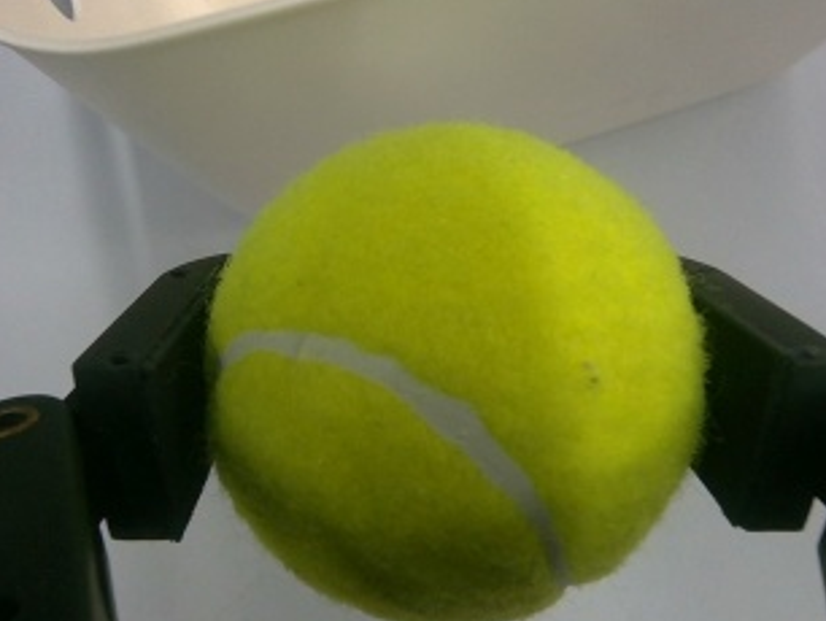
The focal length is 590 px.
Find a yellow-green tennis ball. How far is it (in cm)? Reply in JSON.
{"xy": [454, 333], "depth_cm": 6.4}
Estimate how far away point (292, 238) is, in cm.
7.5
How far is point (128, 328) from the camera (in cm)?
7.9
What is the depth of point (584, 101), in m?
0.19
